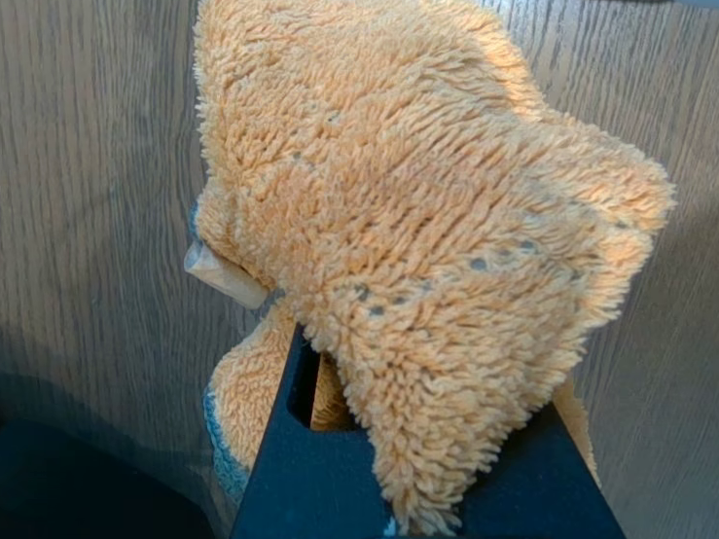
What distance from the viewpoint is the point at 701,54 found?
0.39 m

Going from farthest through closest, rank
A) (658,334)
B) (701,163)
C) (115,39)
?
(658,334)
(701,163)
(115,39)

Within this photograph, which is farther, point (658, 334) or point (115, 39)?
point (658, 334)

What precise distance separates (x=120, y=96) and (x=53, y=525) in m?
0.28

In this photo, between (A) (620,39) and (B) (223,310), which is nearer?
(A) (620,39)

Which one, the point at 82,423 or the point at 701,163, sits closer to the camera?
the point at 701,163

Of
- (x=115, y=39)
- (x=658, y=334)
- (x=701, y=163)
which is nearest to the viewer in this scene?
(x=115, y=39)

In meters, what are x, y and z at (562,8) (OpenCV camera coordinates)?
(0.121, -0.157, 0.373)

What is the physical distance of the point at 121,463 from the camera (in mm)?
486

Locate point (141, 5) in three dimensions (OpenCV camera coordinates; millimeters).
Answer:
(-132, -160, 368)

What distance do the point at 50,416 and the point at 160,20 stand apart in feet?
1.08

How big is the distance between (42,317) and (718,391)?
53.1 cm

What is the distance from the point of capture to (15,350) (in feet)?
1.56

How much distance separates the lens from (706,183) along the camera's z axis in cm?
42.6

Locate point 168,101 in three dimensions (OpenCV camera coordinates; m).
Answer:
(-0.123, -0.108, 0.393)

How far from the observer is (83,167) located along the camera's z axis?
0.41m

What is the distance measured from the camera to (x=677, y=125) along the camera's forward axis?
1.334 feet

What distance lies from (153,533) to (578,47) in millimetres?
452

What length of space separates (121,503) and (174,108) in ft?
0.95

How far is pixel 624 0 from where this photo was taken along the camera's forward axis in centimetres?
37.3

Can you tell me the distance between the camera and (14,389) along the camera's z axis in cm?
49.1

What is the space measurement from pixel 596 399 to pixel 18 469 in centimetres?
42.7

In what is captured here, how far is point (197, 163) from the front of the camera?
41.0 cm
